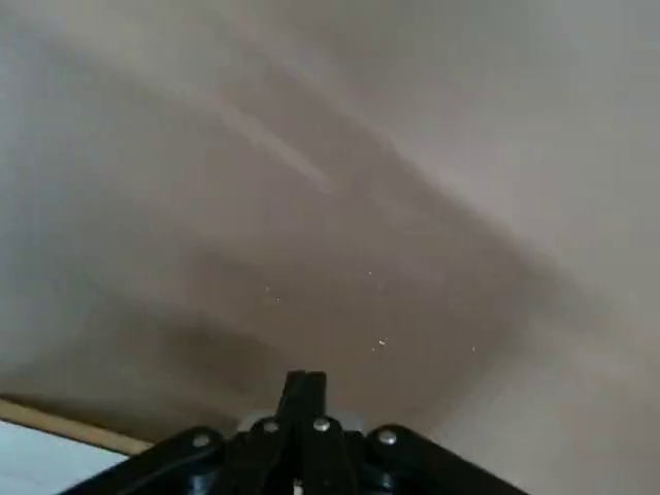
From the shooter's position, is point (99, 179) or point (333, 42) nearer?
point (333, 42)

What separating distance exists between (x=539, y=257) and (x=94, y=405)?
0.302 metres

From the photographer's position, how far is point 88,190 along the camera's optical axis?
202 millimetres

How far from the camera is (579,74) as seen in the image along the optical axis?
17.2 cm

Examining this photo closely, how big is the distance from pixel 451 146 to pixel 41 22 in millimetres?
186

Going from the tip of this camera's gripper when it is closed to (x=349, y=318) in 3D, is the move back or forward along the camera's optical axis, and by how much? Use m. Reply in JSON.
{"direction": "forward", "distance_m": 0.079}

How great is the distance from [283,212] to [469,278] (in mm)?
108

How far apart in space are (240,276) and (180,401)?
0.370 ft

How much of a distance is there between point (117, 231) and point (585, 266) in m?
0.253

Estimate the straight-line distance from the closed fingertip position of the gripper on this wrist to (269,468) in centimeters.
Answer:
6.6

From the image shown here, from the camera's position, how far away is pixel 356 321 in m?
0.235

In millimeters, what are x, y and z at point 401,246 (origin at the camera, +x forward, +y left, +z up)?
(212, -37, 1)

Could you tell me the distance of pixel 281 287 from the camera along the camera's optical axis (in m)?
0.226

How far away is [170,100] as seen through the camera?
0.181 m

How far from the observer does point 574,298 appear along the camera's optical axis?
225 mm

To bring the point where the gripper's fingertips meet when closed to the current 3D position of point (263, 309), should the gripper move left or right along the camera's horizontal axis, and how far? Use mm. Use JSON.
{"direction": "left", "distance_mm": 31}

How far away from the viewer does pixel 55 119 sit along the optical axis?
0.610 ft

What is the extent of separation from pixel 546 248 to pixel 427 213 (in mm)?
68

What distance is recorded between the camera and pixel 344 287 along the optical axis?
22.5cm

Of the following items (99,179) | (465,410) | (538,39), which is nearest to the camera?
(538,39)

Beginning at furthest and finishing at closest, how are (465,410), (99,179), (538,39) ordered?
1. (465,410)
2. (99,179)
3. (538,39)

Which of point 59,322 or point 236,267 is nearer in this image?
point 236,267

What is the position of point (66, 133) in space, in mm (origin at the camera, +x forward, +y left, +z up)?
(189, 126, 55)

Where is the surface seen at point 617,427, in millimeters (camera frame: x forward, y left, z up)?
(271, -196, -122)

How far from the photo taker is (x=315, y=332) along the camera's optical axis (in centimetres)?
24.0

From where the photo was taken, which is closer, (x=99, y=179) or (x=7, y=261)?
(x=99, y=179)

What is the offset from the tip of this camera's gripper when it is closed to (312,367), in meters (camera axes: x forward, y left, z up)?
(0.097, 0.003, -0.020)
